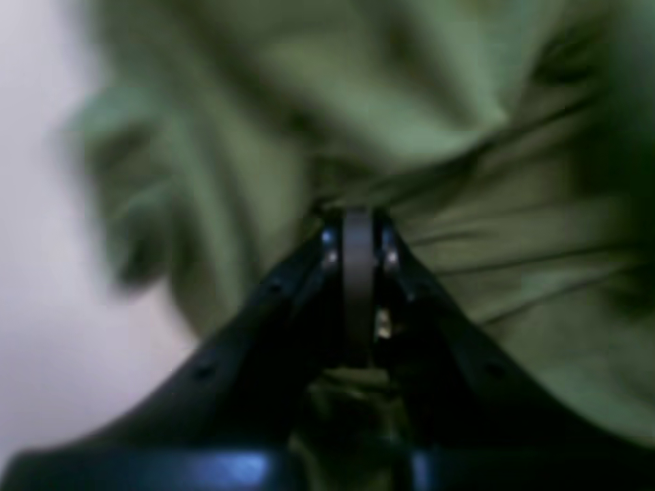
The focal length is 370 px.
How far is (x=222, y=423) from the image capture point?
57 mm

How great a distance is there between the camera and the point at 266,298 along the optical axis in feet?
0.28

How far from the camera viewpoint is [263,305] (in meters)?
0.08

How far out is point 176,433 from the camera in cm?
5.3

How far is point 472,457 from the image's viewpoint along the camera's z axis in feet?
0.13

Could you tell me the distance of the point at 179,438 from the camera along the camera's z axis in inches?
2.06

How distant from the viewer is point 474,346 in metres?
0.07

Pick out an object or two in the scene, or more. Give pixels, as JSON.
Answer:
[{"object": "t-shirt", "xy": [523, 238]}]

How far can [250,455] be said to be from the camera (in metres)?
0.04
